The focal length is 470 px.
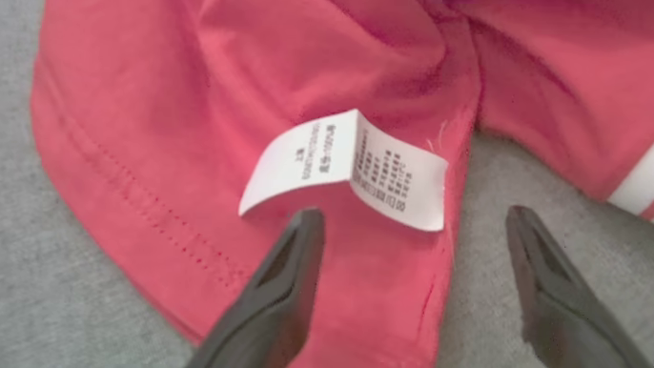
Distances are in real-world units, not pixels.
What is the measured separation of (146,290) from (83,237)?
0.03 meters

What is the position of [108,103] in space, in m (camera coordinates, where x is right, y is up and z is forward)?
(-0.060, 0.022, 0.141)

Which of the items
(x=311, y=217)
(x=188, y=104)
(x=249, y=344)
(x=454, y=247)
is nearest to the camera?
(x=249, y=344)

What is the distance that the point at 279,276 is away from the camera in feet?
0.28

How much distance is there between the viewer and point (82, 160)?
5.35 inches

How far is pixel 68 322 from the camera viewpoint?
11.9cm

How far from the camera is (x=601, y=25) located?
0.12 metres

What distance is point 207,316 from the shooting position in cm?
11.2

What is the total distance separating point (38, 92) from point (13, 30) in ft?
0.23

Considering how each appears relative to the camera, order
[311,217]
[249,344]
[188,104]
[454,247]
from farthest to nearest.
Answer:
[188,104], [454,247], [311,217], [249,344]

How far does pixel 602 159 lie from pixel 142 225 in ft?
0.41

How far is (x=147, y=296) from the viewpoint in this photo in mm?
120

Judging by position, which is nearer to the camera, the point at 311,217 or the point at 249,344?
the point at 249,344

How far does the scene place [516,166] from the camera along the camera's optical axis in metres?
0.15

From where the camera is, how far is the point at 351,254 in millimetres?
119

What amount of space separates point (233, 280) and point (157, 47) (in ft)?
0.27

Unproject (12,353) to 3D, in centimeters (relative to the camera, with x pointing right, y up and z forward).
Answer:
(-6.9, -3.8, 11.5)

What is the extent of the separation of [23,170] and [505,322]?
0.476 feet

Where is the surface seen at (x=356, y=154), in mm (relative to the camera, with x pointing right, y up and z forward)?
(8, 7, 119)

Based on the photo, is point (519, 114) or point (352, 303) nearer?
point (352, 303)

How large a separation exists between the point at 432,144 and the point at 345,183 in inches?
1.55

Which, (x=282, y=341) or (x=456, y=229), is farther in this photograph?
(x=456, y=229)

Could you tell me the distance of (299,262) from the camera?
0.09m
